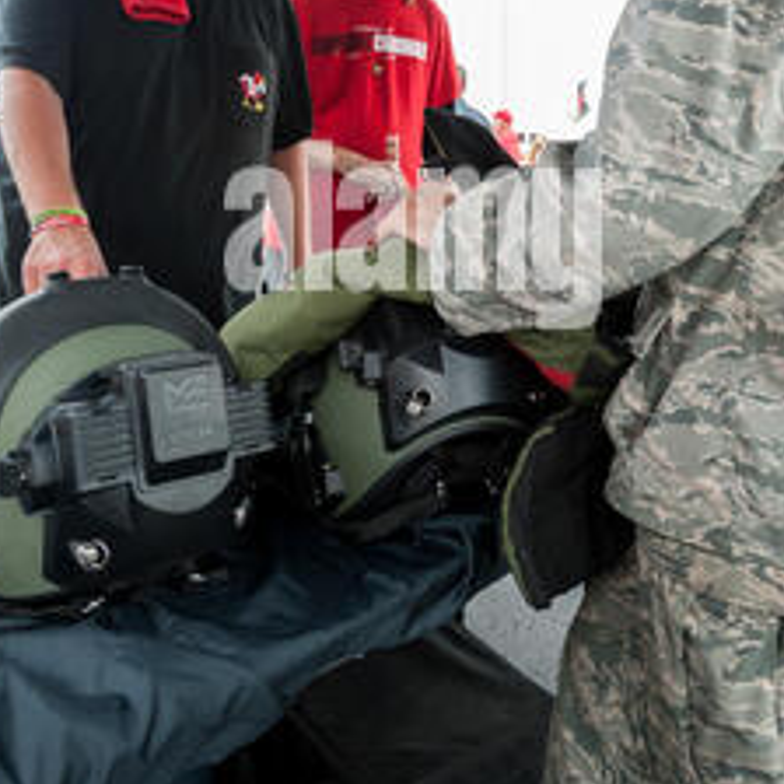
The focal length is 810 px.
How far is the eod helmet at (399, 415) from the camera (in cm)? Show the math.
Opposite edges: (274, 396), (559, 396)
Physical size ≈ 34.6 cm
Apparent size = 559 - 274 = 285 px
Depth = focal length × physical size / apparent size = 810 × 34.6 / 285 = 98.3 cm
